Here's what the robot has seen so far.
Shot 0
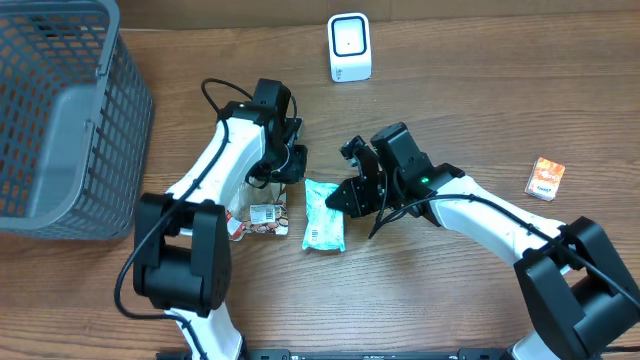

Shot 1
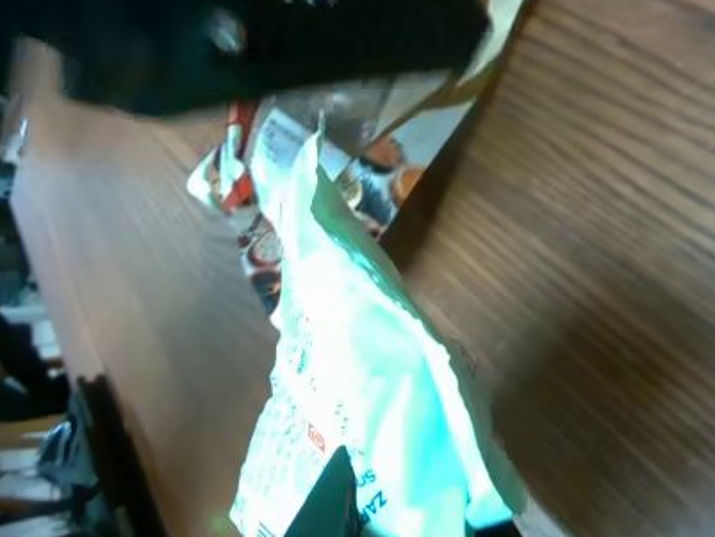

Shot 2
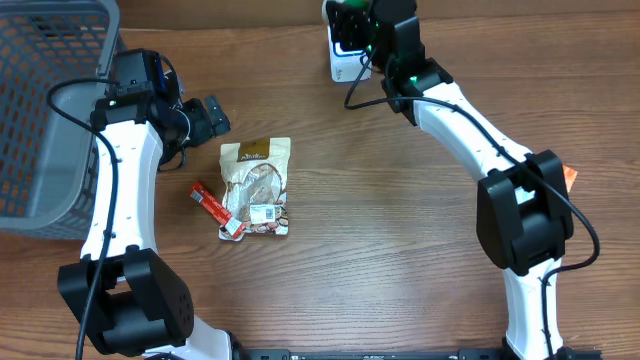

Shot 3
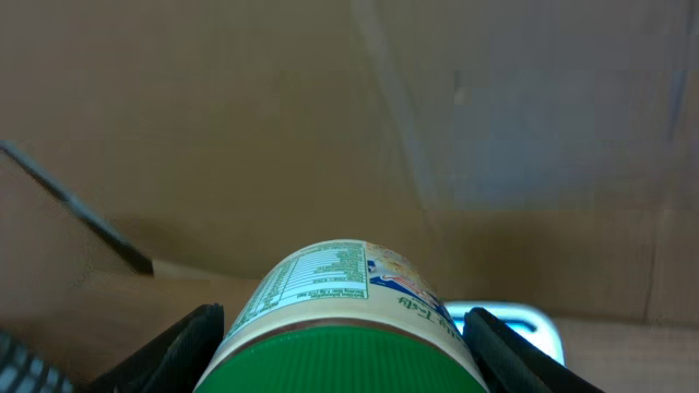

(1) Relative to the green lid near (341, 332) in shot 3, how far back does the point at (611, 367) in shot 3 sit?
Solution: 21.6 cm
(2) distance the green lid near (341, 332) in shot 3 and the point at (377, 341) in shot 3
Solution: 0.7 cm
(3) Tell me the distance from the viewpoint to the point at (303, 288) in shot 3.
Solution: 8.4 cm
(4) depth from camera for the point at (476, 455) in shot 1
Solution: 7.2 cm
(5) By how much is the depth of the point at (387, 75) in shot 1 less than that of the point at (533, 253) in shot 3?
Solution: 15.1 cm
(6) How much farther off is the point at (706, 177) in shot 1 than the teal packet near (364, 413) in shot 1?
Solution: 5.9 cm
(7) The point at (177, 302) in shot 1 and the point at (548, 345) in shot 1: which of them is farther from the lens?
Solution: the point at (177, 302) in shot 1
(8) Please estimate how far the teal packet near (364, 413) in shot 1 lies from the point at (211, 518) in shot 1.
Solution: 28.0 cm
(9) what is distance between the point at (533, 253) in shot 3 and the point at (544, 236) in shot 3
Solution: 2.3 cm
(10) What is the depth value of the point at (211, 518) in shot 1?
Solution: 32.3 cm
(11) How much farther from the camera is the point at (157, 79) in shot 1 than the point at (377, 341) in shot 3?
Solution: 3.7 cm
